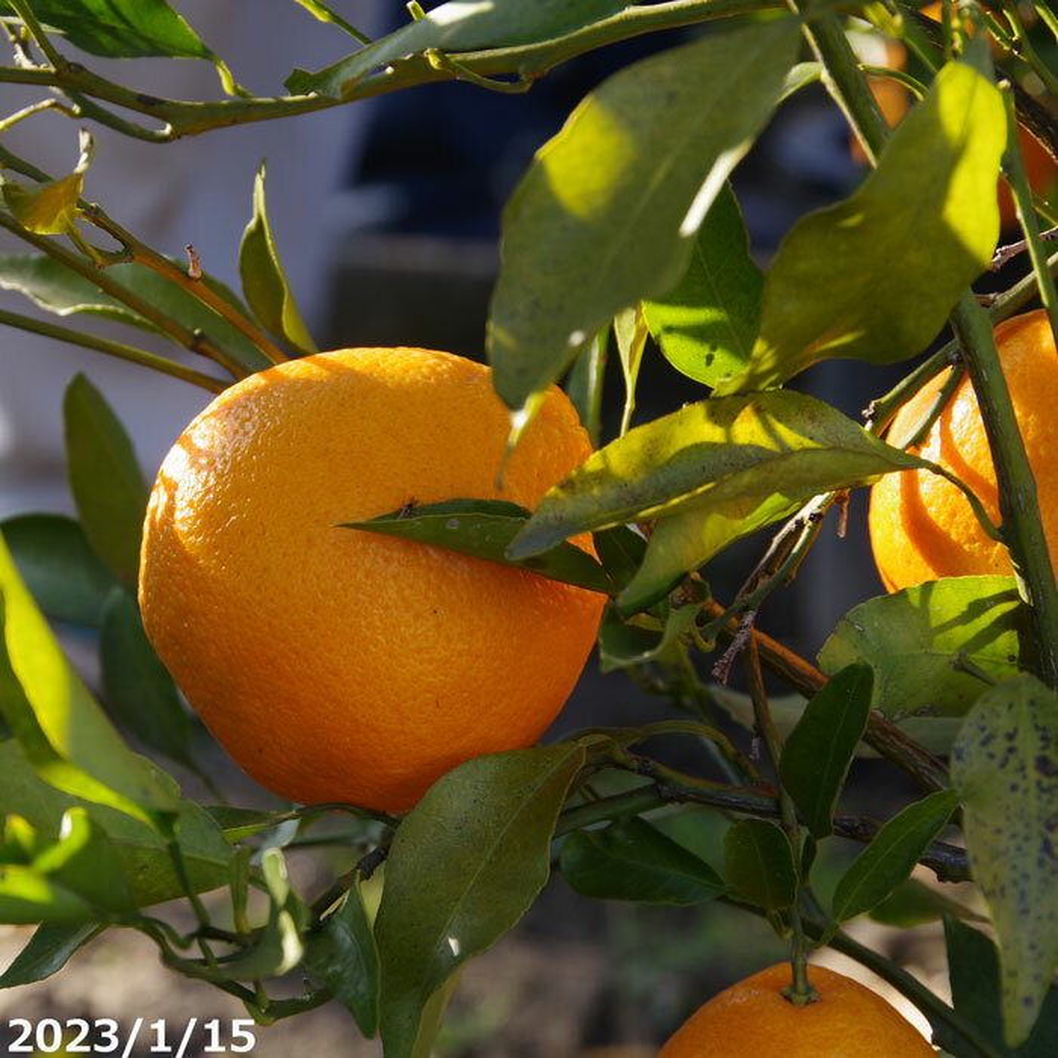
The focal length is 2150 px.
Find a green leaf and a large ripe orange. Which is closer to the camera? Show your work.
Green leaf: pixel (708, 479), depth ≈ 35.3 cm
Large ripe orange: pixel (352, 599), depth ≈ 39.3 cm
Compare the depths: 35.3 < 39.3
Closer: green leaf
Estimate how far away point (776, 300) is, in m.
0.35
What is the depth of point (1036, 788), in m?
0.35
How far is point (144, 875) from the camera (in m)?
0.38
